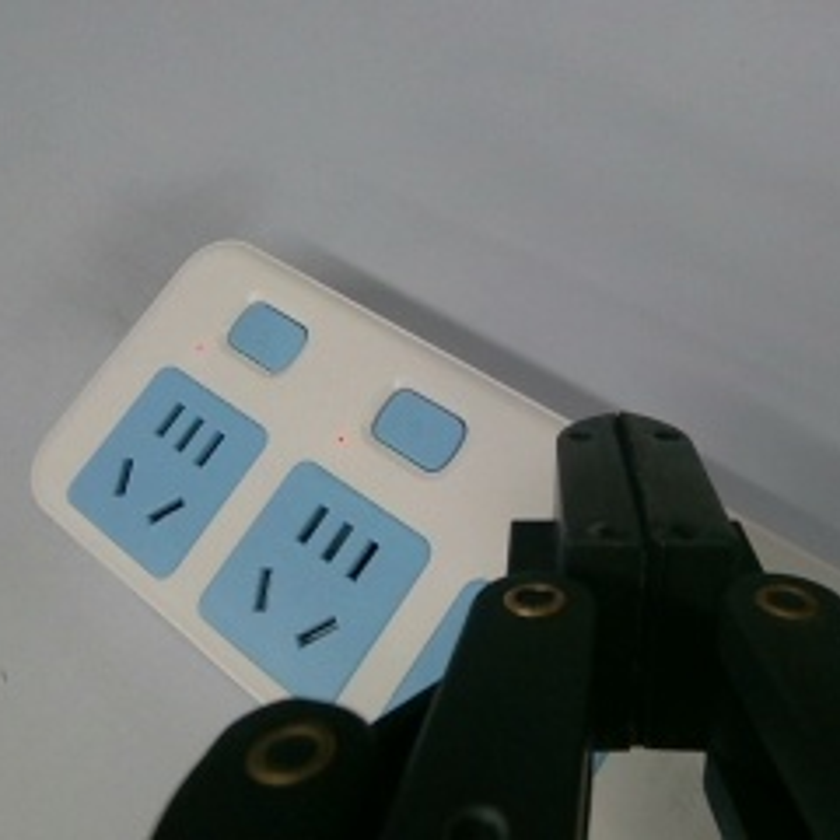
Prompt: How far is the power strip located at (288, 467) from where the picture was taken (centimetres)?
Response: Around 14.4 centimetres.

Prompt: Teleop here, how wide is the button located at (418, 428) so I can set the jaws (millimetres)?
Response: 12 millimetres

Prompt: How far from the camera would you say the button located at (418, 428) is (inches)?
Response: It's roughly 5.5 inches from the lens.

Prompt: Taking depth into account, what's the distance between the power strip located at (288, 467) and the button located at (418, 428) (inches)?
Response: approx 1.0 inches

